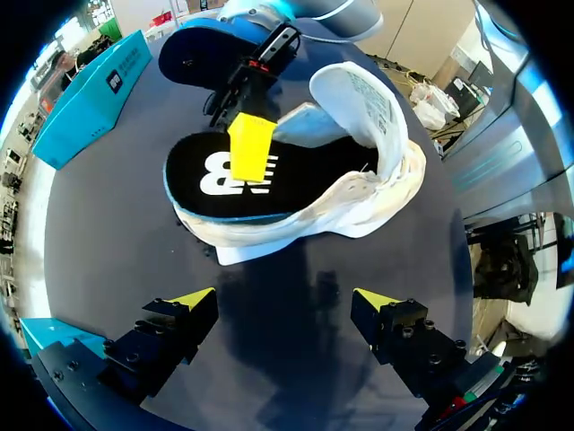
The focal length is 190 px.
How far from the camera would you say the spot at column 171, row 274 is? Approx. 0.190m
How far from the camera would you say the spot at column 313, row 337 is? Approx. 0.183m
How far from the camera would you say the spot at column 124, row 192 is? Approx. 0.211m
